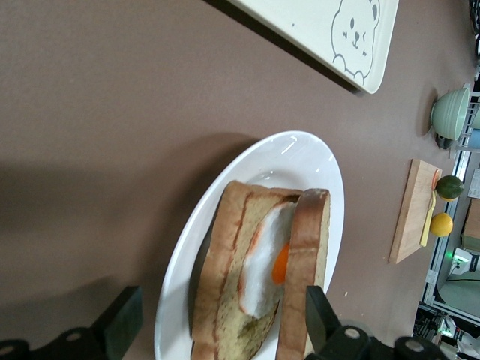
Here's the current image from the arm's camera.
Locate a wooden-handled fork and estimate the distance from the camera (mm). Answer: Not in the image
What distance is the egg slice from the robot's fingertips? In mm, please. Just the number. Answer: 40
